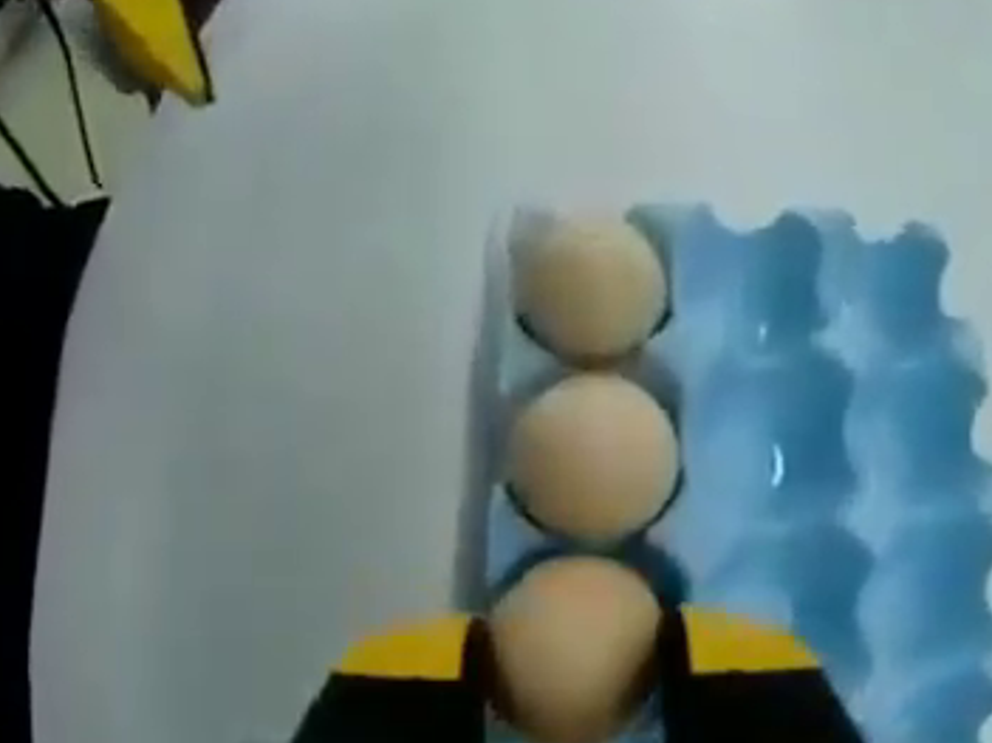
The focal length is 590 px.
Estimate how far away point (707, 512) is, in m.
0.14
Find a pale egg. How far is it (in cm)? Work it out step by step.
Position in the image: (589, 289)
Edge pixels: (515, 290), (665, 290)
Apparent size = 665 - 515 = 150 px
Real size ≈ 4.0 cm
Distance = focal length * real size / apparent size = 590 * 4.0 / 150 = 15.7 cm
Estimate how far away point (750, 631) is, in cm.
9.2
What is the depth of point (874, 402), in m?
0.15
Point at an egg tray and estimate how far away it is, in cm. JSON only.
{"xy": [835, 515], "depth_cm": 13.6}
